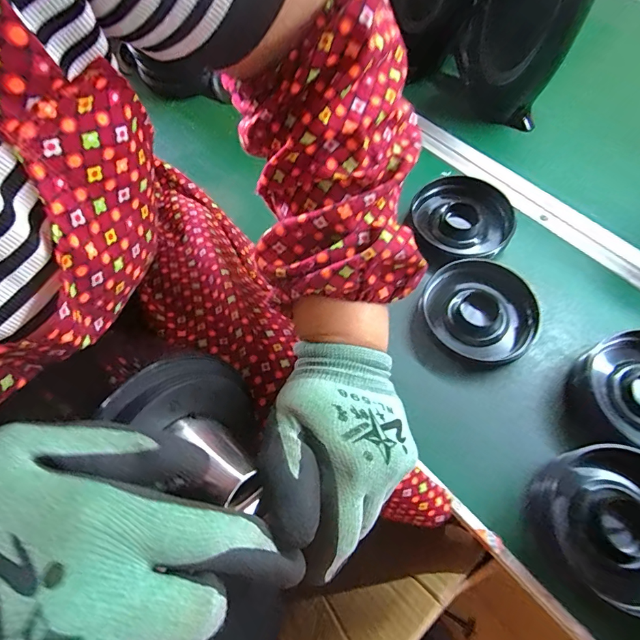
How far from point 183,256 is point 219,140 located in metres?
0.325

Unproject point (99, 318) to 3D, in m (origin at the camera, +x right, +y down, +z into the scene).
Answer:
(-0.122, -0.001, 0.227)

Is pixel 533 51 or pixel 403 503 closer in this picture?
pixel 403 503

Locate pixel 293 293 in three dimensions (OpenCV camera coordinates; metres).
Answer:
(-0.015, -0.016, 0.239)

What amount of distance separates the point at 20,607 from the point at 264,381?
196 millimetres

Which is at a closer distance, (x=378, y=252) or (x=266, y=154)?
(x=378, y=252)

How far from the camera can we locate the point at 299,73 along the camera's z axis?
0.690 feet

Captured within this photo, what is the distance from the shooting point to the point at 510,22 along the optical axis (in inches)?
19.44

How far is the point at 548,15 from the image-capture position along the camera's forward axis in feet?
1.488

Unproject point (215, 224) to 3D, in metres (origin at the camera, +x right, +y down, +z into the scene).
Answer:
(-0.106, -0.098, 0.416)

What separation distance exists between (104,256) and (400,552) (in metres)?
0.548

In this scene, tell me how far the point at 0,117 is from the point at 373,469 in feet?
0.710

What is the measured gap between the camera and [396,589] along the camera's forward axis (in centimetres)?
40.9

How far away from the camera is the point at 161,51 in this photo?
0.208 meters

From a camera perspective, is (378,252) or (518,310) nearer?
(378,252)

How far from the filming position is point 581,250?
501 mm

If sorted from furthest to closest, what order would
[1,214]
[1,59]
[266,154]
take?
[266,154]
[1,214]
[1,59]

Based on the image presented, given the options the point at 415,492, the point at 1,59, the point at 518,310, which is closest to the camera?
the point at 1,59

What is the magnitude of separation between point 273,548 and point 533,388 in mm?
346

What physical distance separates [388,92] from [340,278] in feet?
0.354

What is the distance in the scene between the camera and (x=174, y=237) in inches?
15.51

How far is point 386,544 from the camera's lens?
0.574 m

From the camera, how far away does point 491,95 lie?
0.597m
